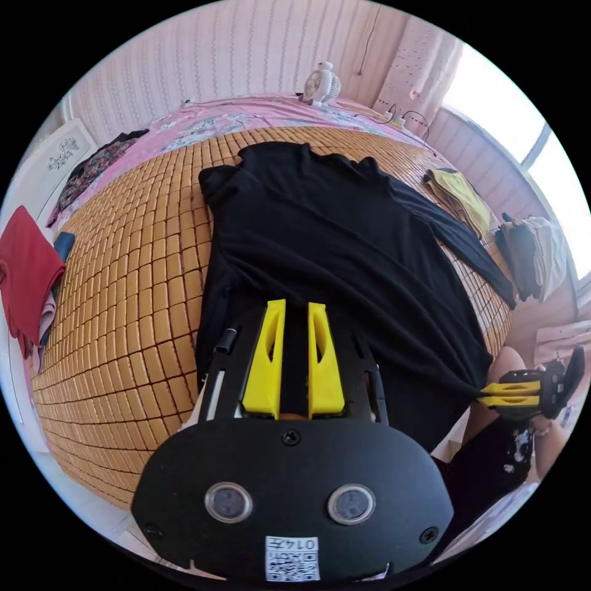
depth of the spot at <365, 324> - 8.0 inches
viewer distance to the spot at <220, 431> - 1.8 inches
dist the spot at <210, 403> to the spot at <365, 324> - 7.4 inches
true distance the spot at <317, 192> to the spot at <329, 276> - 6.9 inches
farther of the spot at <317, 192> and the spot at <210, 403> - the spot at <317, 192>
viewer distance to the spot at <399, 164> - 15.9 inches
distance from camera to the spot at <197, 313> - 7.5 inches
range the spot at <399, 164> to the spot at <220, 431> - 27.9 inches
